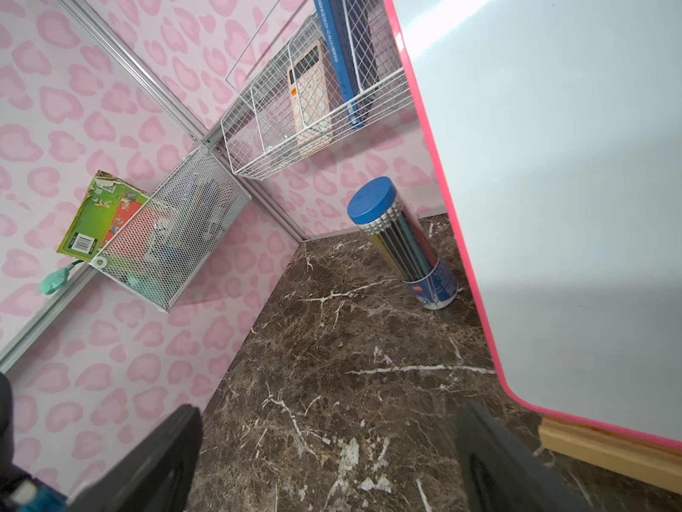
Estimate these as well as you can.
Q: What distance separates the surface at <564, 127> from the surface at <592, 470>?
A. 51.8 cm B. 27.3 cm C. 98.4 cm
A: B. 27.3 cm
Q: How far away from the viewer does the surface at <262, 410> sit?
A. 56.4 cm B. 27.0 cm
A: A. 56.4 cm
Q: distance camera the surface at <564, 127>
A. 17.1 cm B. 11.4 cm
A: A. 17.1 cm
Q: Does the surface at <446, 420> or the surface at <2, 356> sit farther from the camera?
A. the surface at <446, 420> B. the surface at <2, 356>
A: B. the surface at <2, 356>
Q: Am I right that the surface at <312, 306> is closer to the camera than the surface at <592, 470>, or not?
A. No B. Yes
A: A. No
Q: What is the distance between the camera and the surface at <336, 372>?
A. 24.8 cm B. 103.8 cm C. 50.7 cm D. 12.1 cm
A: C. 50.7 cm
